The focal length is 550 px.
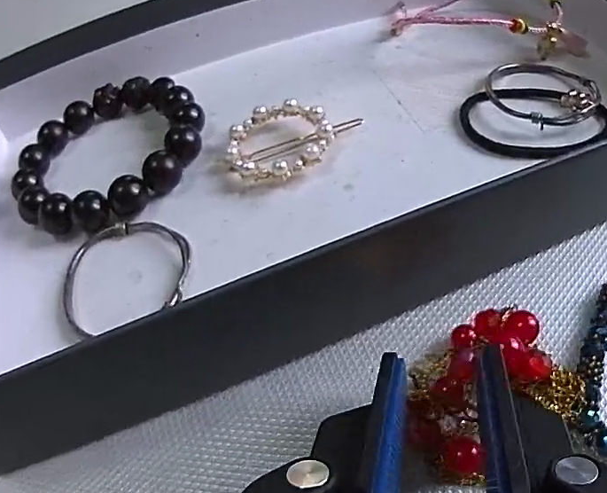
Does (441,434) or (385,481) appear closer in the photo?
(385,481)

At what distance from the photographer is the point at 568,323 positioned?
0.140m

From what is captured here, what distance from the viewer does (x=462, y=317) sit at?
5.79 inches

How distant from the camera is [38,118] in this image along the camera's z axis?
23.7 centimetres

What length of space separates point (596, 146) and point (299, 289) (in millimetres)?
84

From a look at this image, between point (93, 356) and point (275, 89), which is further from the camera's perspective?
point (275, 89)

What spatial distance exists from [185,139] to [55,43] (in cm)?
9.2

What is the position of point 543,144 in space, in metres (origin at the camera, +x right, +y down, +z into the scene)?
(0.087, -0.038, 0.184)

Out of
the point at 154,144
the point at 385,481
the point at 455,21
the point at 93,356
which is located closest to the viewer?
the point at 385,481

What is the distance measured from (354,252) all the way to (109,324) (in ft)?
0.282

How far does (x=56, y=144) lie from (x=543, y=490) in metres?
0.219

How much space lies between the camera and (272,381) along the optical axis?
0.472ft

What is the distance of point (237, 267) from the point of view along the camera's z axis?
0.550 ft

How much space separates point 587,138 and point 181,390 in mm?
166

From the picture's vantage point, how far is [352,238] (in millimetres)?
117

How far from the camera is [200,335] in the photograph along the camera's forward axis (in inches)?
4.78

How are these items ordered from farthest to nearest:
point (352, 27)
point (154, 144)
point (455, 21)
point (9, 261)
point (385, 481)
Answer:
point (352, 27), point (455, 21), point (154, 144), point (9, 261), point (385, 481)

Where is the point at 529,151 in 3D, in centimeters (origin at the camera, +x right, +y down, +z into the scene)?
(7.9, -3.4, 17.9)

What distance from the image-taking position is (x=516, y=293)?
14.9 centimetres

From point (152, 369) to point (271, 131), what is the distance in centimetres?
11.3

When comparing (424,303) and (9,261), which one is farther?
(9,261)

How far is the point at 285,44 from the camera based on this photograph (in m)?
0.253

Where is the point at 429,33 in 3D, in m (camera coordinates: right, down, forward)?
(0.058, -0.104, 0.247)
